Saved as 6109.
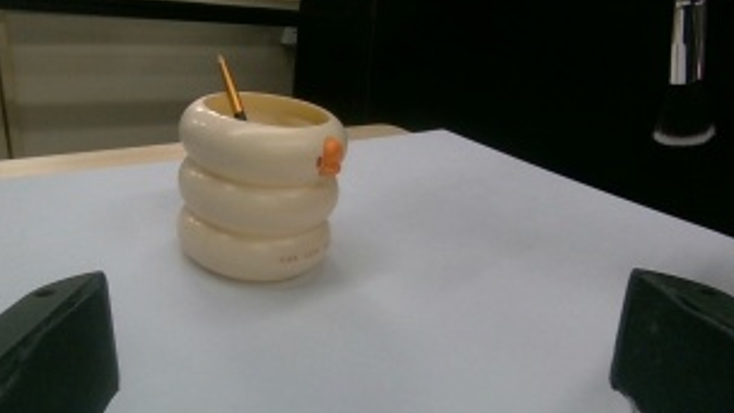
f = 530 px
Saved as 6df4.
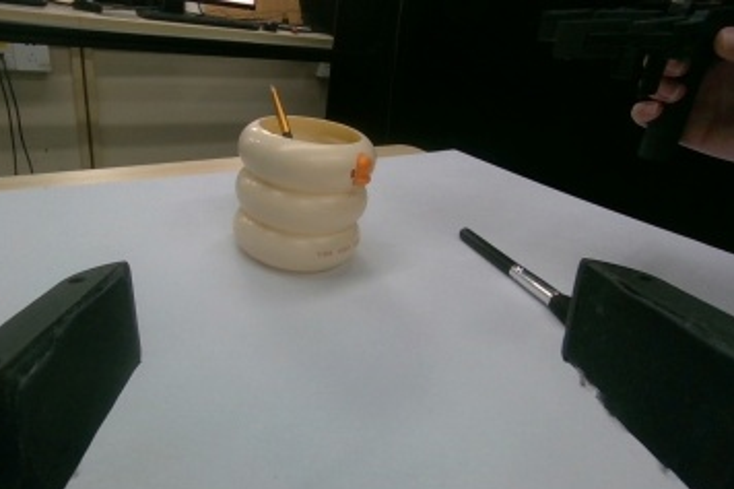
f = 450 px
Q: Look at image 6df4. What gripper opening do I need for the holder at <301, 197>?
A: About 9.4 cm across.
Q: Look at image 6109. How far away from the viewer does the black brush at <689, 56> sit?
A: Approximately 25.5 cm.
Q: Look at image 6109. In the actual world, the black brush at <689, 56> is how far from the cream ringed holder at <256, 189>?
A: Estimated: 22.8 cm.
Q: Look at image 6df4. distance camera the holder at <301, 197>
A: Around 30.8 cm.
